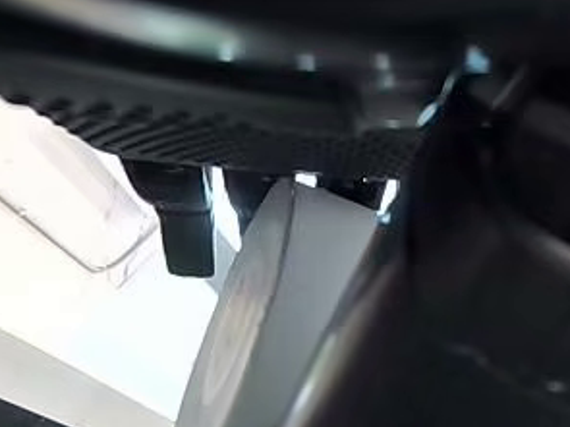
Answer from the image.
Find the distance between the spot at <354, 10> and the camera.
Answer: about 49 mm
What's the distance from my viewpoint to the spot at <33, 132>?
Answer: about 954 mm
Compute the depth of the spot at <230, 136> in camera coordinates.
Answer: about 72 mm
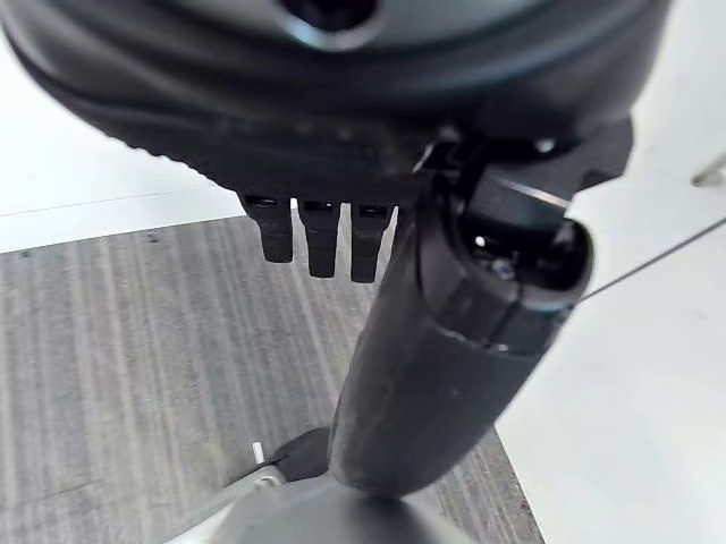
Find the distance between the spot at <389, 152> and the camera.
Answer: about 54 mm
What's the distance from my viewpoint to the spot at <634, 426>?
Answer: about 390 mm
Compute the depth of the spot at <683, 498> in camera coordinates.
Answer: about 353 mm
